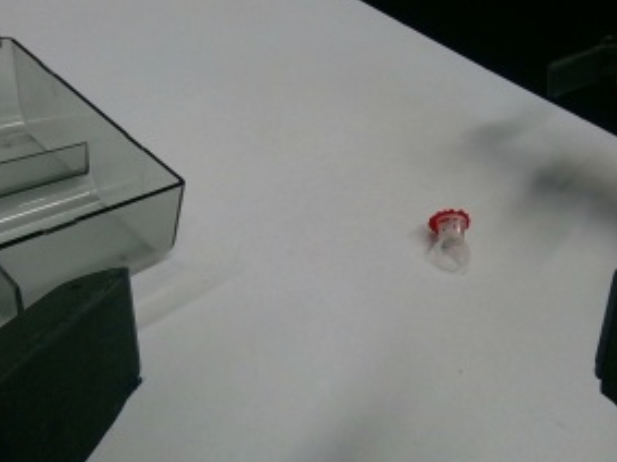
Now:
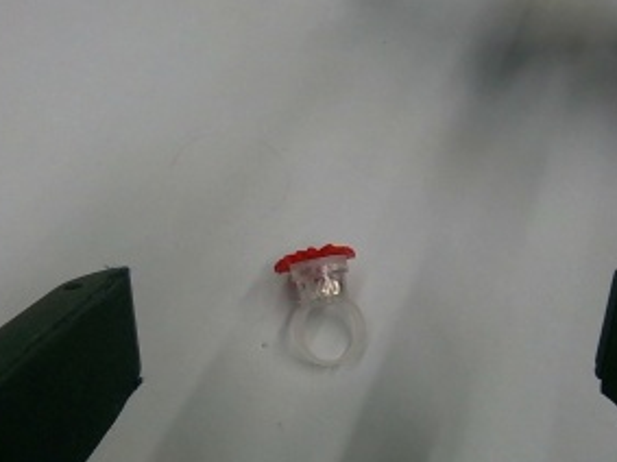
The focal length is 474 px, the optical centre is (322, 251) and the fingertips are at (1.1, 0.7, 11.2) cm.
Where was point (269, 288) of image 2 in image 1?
[422, 232]
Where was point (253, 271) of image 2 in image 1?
[414, 224]
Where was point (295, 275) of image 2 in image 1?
[440, 223]
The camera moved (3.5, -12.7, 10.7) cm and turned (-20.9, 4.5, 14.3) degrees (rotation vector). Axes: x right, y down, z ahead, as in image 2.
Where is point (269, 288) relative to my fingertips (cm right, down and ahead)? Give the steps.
Same point in image 1: (422, 232)
Lens distortion: small
Corrected for the turn = (422, 232) rotated by (20.9, -4.5, -14.3) degrees = (360, 29)
Disparity in y = 29 - 288 = -259 px
Pixels from centre = 29 - 251 = -222 px
Depth = (focal length * move down - pixels from centre * move ahead) / disparity = (474 * (-12.7) - (-222) * 10.7) / (-259) = (-6019.8 - (-2375.4)) / (-259) = -3644.4 / (-259) = 14.1 cm
Right of the camera = (x - centre x) * depth / focal length = (269 - 322) * 14.1 / 474 = -1.6 cm
Down from the camera = (y - centre y) * depth / focal length = (288 - 251) * 14.1 / 474 = 1.1 cm
From the fingertips = (right, down, depth) - fingertips = (-1.6, 1.1, 14.1) - (1.1, 0.7, 11.2) = (-2.7, 0.4, 2.9) cm
Between the fingers? no
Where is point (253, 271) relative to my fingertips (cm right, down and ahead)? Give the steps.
Same point in image 1: (414, 224)
Lens distortion: small
Corrected for the turn = (414, 224) rotated by (20.9, -4.5, -14.3) degrees = (350, 21)
Disparity in y = 21 - 271 = -250 px
Pixels from centre = 21 - 251 = -230 px
Depth = (focal length * move down - pixels from centre * move ahead) / disparity = (474 * (-12.7) - (-230) * 10.7) / (-250) = (-6019.8 - (-2461)) / (-250) = -3558.8 / (-250) = 14.2 cm
Right of the camera = (x - centre x) * depth / focal length = (253 - 322) * 14.2 / 474 = -2.1 cm
Down from the camera = (y - centre y) * depth / focal length = (271 - 251) * 14.2 / 474 = 0.6 cm
From the fingertips = (right, down, depth) - fingertips = (-2.1, 0.6, 14.2) - (1.1, 0.7, 11.2) = (-3.2, -0.1, 3.0) cm
Between the fingers? no
